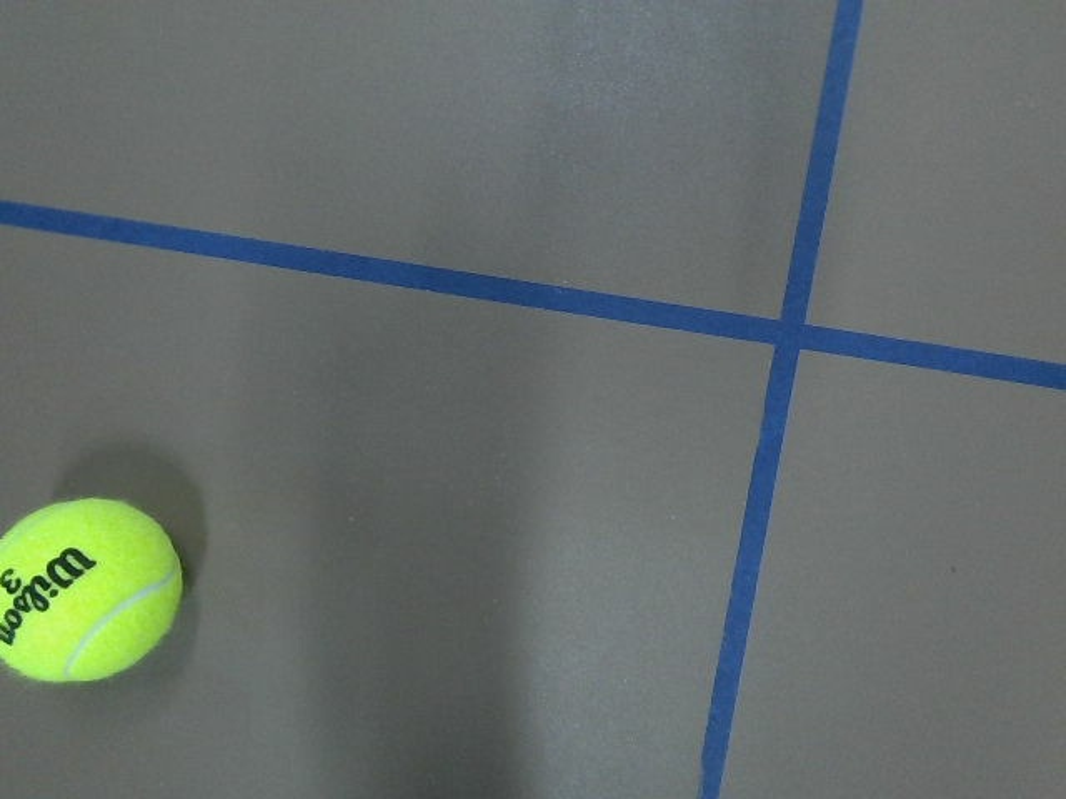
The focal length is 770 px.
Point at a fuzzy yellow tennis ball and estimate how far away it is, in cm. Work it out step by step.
Pixel: (85, 591)
Endpoints: (92, 498), (92, 681)
Apparent size = 681 - 498 = 183 px
Real size: about 6.7 cm
Depth = focal length * real size / apparent size = 770 * 6.7 / 183 = 28.2 cm
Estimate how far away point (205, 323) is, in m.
0.325
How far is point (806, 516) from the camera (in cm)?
31.6
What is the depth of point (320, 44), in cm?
31.7
